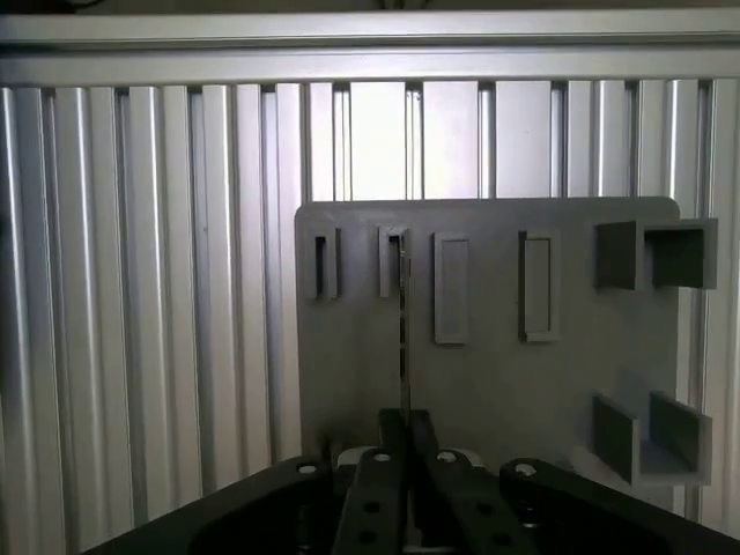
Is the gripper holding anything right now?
Yes, it seems to be holding a thin, flat piece that is seen edge-on.
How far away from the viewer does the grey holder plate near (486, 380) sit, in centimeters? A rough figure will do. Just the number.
25
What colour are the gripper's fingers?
The gripper's fingers are black.
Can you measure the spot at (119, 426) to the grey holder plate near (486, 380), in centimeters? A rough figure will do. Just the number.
21
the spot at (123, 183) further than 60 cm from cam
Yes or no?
No.
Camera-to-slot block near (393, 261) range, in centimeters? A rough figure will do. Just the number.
24
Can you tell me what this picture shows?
A black robotic gripper with a thin, flat piece between its fingers reaches over a grey plate with raised slots and brackets, which lies on a ridged metal surface.
